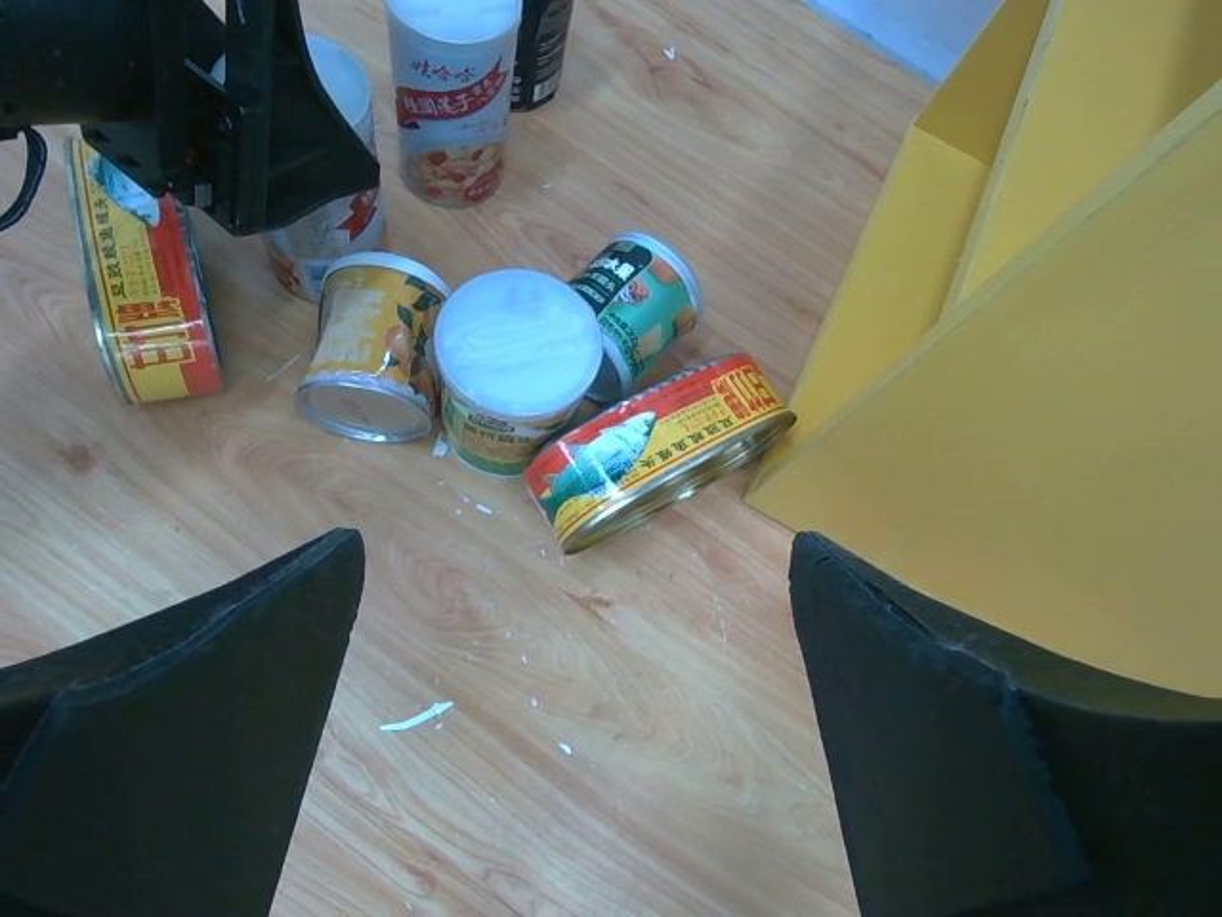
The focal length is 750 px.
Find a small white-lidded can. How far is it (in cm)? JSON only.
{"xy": [520, 339], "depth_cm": 33.3}
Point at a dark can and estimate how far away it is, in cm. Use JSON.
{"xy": [537, 48], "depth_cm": 45.1}
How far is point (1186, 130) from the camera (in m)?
0.169
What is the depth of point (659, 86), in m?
0.528
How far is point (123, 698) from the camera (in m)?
0.077
